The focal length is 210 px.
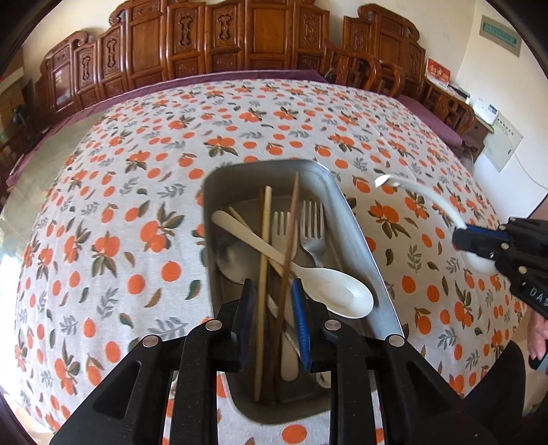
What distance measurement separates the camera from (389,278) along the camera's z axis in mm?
197

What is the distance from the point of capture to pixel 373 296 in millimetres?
148

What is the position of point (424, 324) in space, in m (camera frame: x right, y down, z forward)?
(0.163, 0.099, 0.168)

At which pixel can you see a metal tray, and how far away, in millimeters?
[346, 222], 180 millimeters

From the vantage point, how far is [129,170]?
0.258m

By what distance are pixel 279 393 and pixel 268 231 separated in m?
0.141

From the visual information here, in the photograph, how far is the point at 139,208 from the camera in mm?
220

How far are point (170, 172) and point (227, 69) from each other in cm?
105.6

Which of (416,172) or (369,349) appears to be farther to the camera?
(416,172)

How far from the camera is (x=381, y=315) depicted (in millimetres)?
138

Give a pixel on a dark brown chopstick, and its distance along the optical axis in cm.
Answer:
[290, 225], 19.5 cm

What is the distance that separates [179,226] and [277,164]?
122 millimetres

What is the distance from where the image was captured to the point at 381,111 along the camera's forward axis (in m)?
0.460

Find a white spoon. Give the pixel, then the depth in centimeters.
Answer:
[328,291], 15.7 centimeters

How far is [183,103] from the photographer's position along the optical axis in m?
0.389

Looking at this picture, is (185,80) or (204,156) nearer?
(204,156)

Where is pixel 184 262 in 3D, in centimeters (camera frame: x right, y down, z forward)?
(-8.7, 2.9, 19.0)

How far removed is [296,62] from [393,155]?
3.362 feet

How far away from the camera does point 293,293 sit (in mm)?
110

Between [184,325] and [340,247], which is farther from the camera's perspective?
[340,247]
